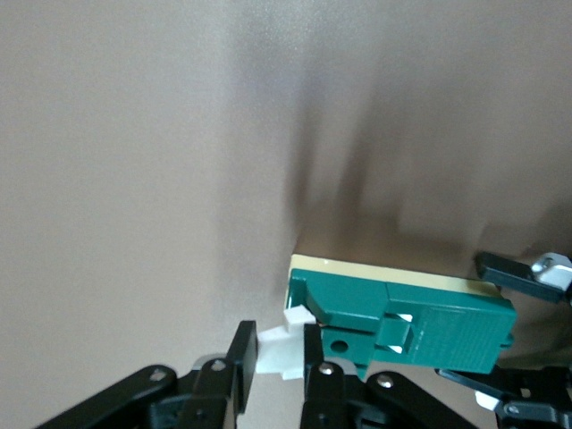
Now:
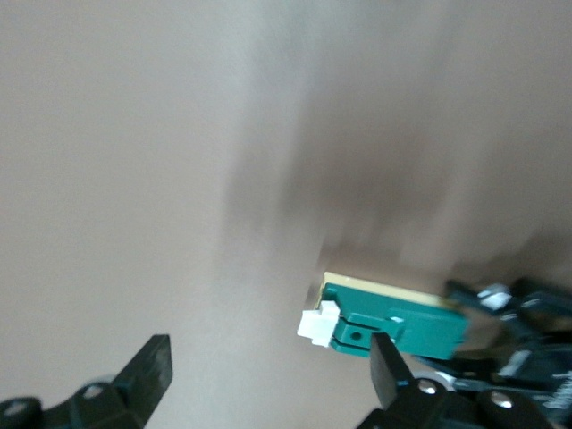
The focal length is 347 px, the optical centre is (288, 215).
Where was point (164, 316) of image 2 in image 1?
[88, 333]
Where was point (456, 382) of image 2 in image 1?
[503, 406]
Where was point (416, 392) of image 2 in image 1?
on the gripper
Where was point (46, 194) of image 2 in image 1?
out of view
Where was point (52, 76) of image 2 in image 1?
out of view
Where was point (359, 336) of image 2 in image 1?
[345, 346]
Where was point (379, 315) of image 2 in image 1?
[374, 312]
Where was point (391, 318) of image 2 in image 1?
[394, 315]
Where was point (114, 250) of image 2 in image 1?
[7, 247]
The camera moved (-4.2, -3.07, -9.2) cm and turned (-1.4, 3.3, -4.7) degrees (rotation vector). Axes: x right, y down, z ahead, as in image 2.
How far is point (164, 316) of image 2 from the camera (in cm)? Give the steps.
Same point in image 1: (88, 333)
Lens distortion: small
Without the rotation = (88, 333) rotated by (1.4, -3.3, 4.7) degrees = (53, 310)
Parallax in x = 53 - 164 = -111 px
Pixels from centre = 53 - 288 = -235 px
Depth = (focal length * move right - pixels from centre * move ahead) / parallax = (347 * (-4.2) - (-235) * (-9.2)) / (-111) = (-1457.4 - 2162) / (-111) = -3619.4 / (-111) = 32.6 cm
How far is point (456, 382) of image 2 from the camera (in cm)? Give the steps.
Same point in image 1: (503, 406)
Lens distortion: small
Without the rotation = (503, 406) rotated by (1.4, -3.3, 4.7) degrees = (459, 405)
Parallax in y = 405 - 382 = 23 px
Pixels from centre = 405 - 215 = 190 px
Depth = (focal length * move down - pixels from centre * move ahead) / parallax = (347 * (-3.07) - 190 * (-9.2)) / 23 = (-1065.29 - (-1748)) / 23 = 682.71 / 23 = 29.7 cm
